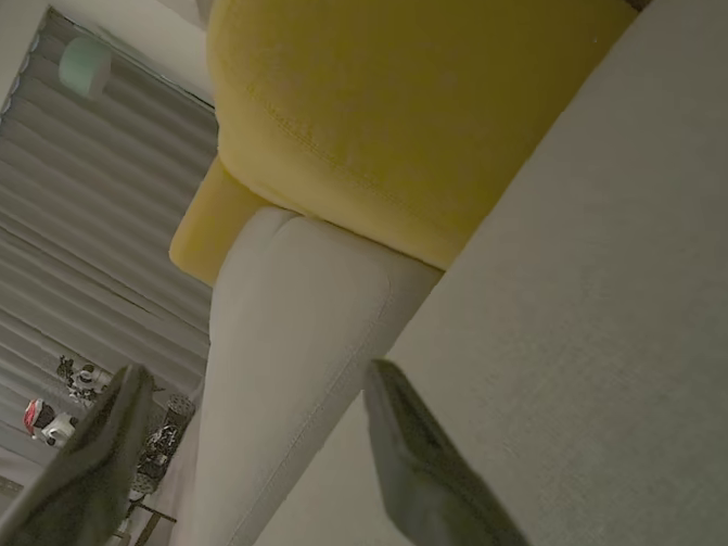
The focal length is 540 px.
How far off is the spot at (502,423) from the seat seen at (695,338)?
a) 9 centimeters b) 5 centimeters
a
Please tell me the depth of the spot at (502,423) as seen from the camera.
a) 58 centimeters b) 29 centimeters c) 228 centimeters d) 115 centimeters
b
whats closer to the camera the spot at (521,366) or the seat seen at (695,338)
a) the seat seen at (695,338) b) the spot at (521,366)
a
For this image, is the camera closer to the spot at (278,36) or not, when compared with the spot at (155,128)?
a) No b) Yes
b
At what distance from the camera does the spot at (22,289) appear?
a) 347 centimeters b) 493 centimeters
a
Say the depth of the spot at (179,136).
a) 359 centimeters b) 122 centimeters c) 209 centimeters
a
Distance of the spot at (97,331) from the lens?
a) 219 centimeters b) 602 centimeters c) 132 centimeters d) 363 centimeters
d
what is distance between the spot at (22,289) and the spot at (179,136)
a) 575 centimeters b) 301 centimeters c) 1098 centimeters d) 158 centimeters
d
